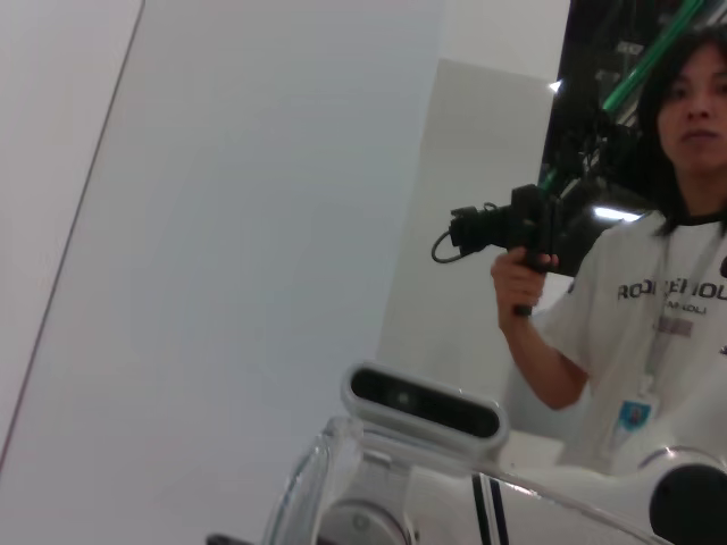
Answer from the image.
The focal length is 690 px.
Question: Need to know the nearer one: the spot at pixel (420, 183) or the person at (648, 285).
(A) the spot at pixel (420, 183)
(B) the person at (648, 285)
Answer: B

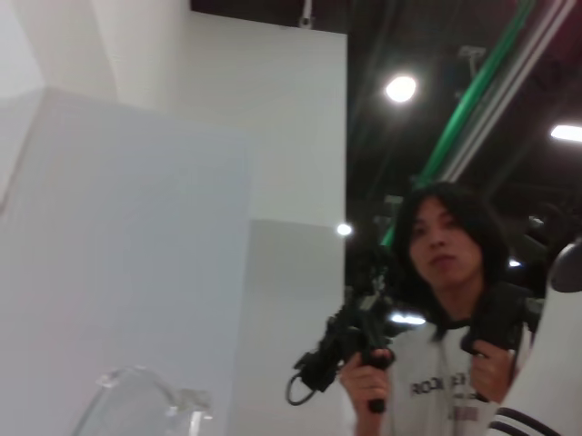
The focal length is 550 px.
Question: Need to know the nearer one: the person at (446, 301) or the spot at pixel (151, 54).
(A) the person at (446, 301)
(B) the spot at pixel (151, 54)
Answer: A

